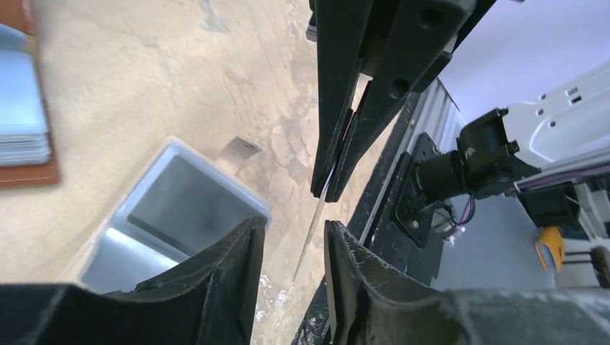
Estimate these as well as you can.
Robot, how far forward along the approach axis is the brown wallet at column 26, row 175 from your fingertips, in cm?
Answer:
3.6cm
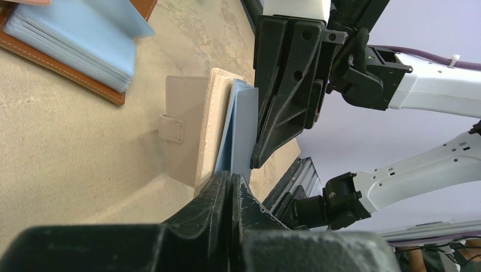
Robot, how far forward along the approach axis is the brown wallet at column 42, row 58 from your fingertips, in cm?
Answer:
9.4cm
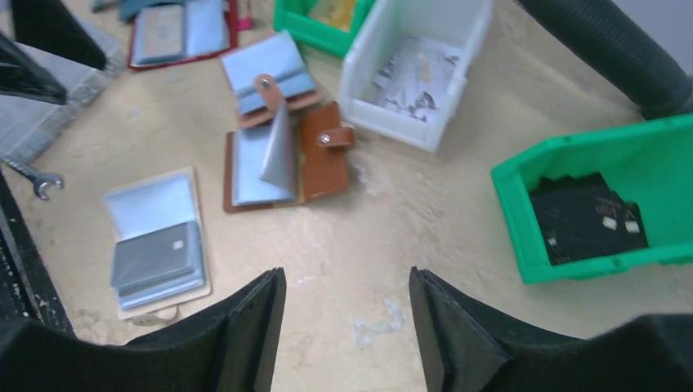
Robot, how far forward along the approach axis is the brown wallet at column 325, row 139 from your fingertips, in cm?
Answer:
23.7cm
